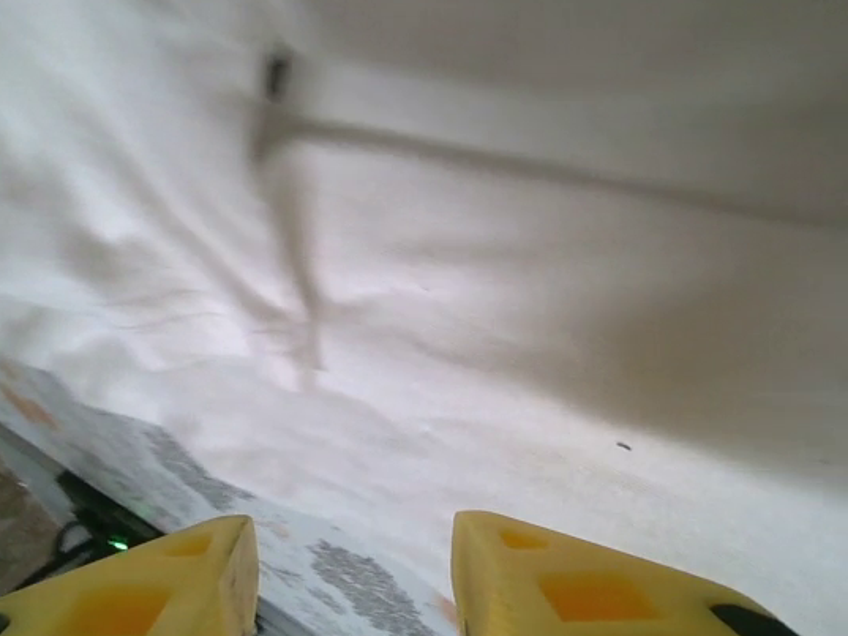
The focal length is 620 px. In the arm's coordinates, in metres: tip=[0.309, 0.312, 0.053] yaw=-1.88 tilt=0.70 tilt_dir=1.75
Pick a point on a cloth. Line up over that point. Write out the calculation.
Cloth: at (468, 289)
Where the gripper would land: (477, 378)
Gap right in the image ≈ -0.004 m
Gap up in the image ≈ 0.020 m
Image right, in the arm's axes = (cos(yaw), sin(yaw)) = (cos(-1.88), sin(-1.88)) = (-0.304, -0.953)
Image up, in the arm's axes = (-sin(yaw), cos(yaw)) = (0.953, -0.304)
Move = gap right * image right + gap up * image up = -0.004 * (-0.304, -0.953) + 0.020 * (0.953, -0.304) = (0.020, -0.002) m
New position = tip + move = (0.309, 0.312) + (0.020, -0.002) = (0.329, 0.310) m
Distance to move = sqrt(0.020^2 + (-0.002)^2) = 0.02010 m
Lined up before the move (within 0.02 m)? 0.02010 >= 0.02, so no
